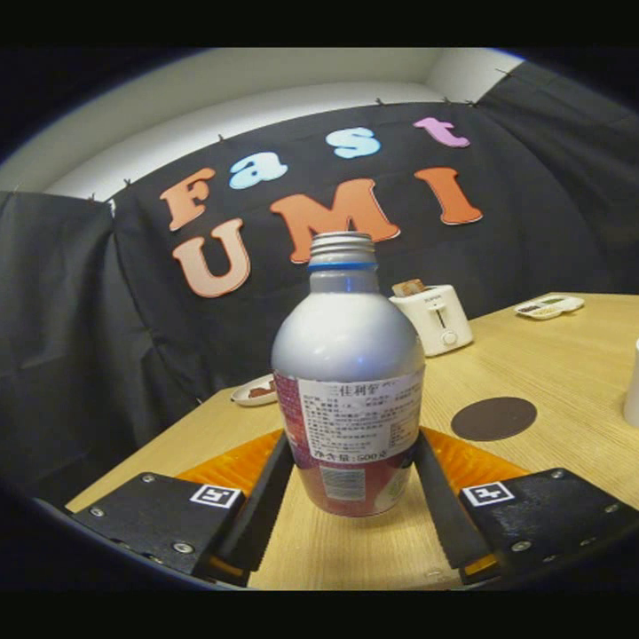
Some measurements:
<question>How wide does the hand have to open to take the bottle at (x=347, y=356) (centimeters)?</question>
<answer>5.9</answer>
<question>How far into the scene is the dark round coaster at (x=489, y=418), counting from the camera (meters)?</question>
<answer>0.272</answer>
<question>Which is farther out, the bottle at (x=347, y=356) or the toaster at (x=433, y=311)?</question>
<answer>toaster</answer>
